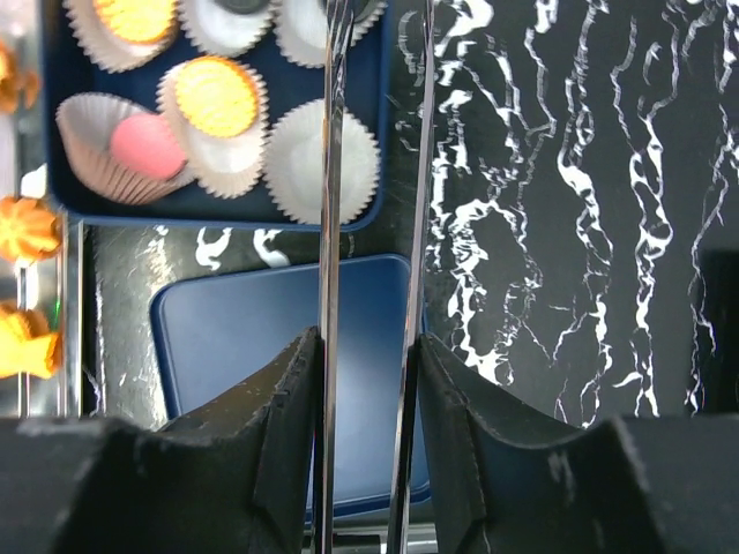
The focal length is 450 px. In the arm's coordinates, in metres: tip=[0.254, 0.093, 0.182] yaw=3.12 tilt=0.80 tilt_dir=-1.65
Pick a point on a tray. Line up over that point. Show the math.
Tray: pixel (226, 323)
Where the gripper would land: (356, 291)
Gap right in the image ~ -0.091 m
Gap up in the image ~ -0.021 m
Image right, in the arm's axes = (cos(yaw), sin(yaw)) = (cos(3.12), sin(3.12)) = (-1.000, 0.022)
Image up, in the arm's axes = (-sin(yaw), cos(yaw)) = (-0.022, -1.000)
Move = gap right * image right + gap up * image up = -0.091 * (-1.000, 0.022) + (-0.021) * (-0.022, -1.000) = (0.091, 0.019) m
Target = tip + move = (0.254, 0.093) + (0.091, 0.019) = (0.345, 0.112) m
Distance to move = sqrt(0.091**2 + 0.019**2) = 0.093 m
Lined up already (within 0.02 m)? 0.093 >= 0.02, so no
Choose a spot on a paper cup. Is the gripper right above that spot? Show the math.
Paper cup: pixel (293, 161)
Where the gripper would land: (356, 291)
Gap right in the image ~ -0.041 m
Gap up in the image ~ 0.088 m
Image right, in the arm's axes = (cos(yaw), sin(yaw)) = (cos(3.12), sin(3.12)) = (-1.000, 0.022)
Image up, in the arm's axes = (-sin(yaw), cos(yaw)) = (-0.022, -1.000)
Move = gap right * image right + gap up * image up = -0.041 * (-1.000, 0.022) + 0.088 * (-0.022, -1.000) = (0.039, -0.089) m
Target = tip + move = (0.254, 0.093) + (0.039, -0.089) = (0.293, 0.004) m
Distance to move = sqrt(0.039**2 + (-0.089)**2) = 0.097 m
Lined up (within 0.02 m)? 0.097 >= 0.02, so no
